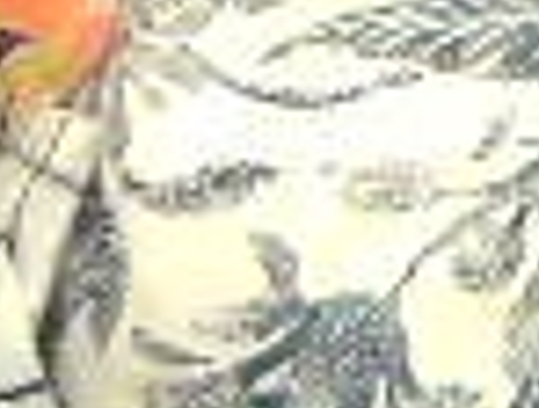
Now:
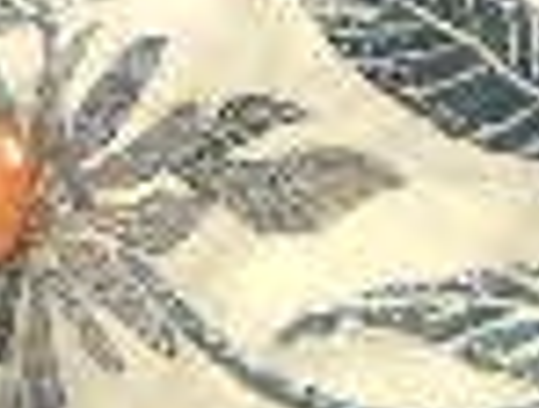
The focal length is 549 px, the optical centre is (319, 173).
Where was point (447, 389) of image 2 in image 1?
[350, 72]
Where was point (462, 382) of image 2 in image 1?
[358, 67]
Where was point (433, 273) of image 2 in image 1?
[342, 12]
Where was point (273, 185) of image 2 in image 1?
out of view
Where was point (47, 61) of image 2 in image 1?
out of view
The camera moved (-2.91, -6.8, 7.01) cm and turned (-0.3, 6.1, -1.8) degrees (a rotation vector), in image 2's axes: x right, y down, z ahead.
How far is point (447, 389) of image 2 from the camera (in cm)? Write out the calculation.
Same point in image 1: (350, 72)
Lens distortion: too large to triangulate
Depth ≈ 9.0 cm
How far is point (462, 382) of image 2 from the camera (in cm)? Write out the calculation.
Same point in image 1: (358, 67)
Lens distortion: too large to triangulate
Depth ≈ 8.9 cm
